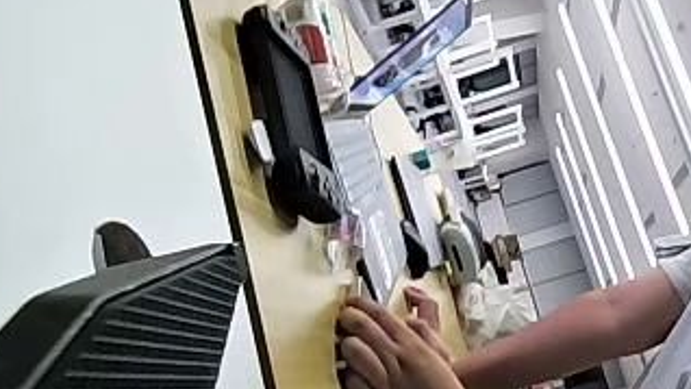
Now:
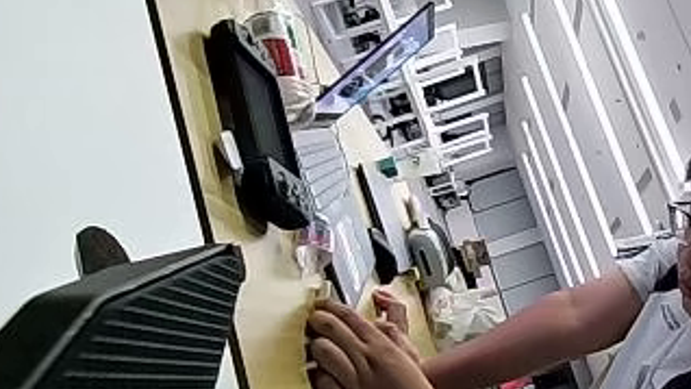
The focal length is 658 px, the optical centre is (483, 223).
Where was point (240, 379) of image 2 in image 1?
[266, 379]
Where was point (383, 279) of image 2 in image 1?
[415, 274]
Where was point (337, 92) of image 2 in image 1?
[371, 82]
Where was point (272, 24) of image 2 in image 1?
[306, 11]
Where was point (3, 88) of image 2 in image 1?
[19, 71]
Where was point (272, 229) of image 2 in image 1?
[303, 223]
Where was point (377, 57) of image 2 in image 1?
[411, 47]
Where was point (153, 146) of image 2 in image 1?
[180, 135]
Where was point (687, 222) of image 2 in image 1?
out of view
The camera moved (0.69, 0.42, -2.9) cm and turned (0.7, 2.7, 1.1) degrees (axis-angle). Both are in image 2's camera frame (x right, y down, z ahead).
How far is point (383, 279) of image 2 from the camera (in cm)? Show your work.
Match in image 1: (415, 274)
Lens distortion: small
Without the rotation = (415, 274) rotated by (-0.7, -2.7, -1.1) degrees = (384, 284)
Disparity in y = 284 - 279 = 5 px, too small to triangulate
Estimated depth ≈ 113.2 cm
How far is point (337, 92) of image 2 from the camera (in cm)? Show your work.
Match in image 1: (371, 82)
Lens distortion: small
Without the rotation = (371, 82) rotated by (-0.7, -2.7, -1.1) degrees = (337, 92)
Disparity in x = 337 - 337 = 0 px, too small to triangulate
Estimated depth ≈ 81.9 cm
